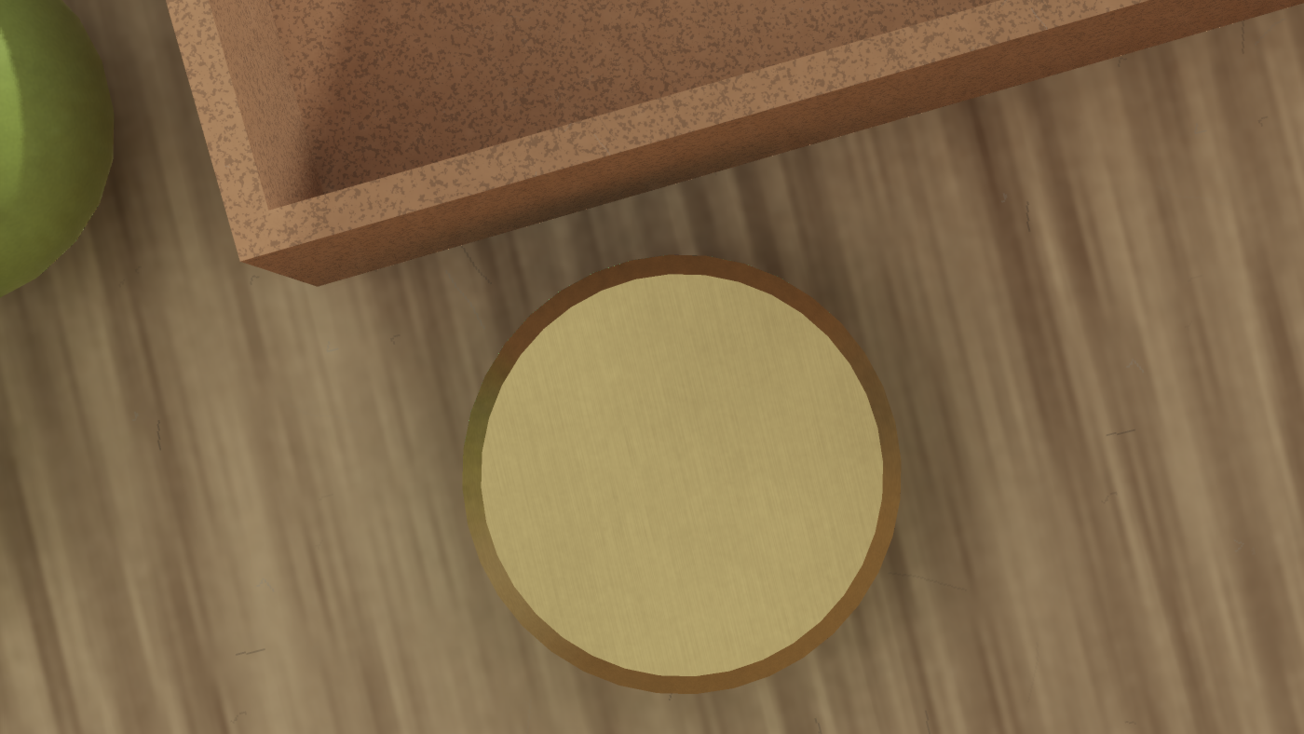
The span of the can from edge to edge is 0.084 metres.
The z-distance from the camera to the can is 0.363 metres.
